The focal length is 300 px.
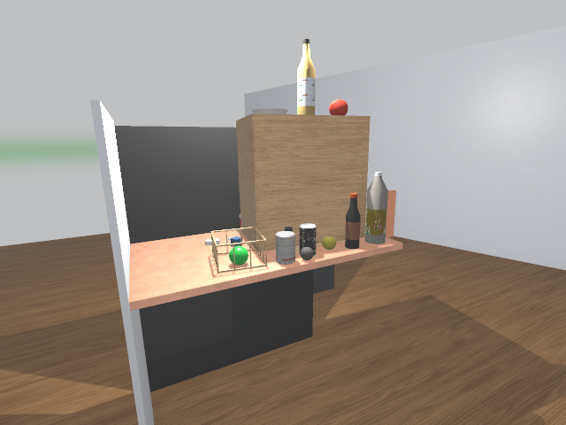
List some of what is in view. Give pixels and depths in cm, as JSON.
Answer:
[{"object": "bottle", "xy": [376, 211], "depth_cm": 127.4}, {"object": "can", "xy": [308, 236], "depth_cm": 114.5}]

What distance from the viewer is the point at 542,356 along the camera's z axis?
1.949 m

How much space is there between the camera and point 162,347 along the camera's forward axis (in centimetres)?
169.8

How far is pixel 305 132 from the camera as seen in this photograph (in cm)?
120.4

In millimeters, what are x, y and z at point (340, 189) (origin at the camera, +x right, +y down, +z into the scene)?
(253, -100, 1312)

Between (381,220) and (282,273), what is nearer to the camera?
(282,273)

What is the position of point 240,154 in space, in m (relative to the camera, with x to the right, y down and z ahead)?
(-0.202, -0.272, 1.393)

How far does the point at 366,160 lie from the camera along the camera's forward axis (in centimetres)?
132.9

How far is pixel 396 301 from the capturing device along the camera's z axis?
2.663m

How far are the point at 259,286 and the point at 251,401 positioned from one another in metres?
0.631

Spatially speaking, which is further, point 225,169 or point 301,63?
point 225,169

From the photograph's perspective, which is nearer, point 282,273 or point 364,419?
point 282,273

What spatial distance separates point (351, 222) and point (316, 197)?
184 millimetres

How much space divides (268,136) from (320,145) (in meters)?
0.230

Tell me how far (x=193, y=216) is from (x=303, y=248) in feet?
2.555

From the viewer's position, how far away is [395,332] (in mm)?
2224

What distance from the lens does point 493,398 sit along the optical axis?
163.2 cm

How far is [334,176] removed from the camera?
1290mm
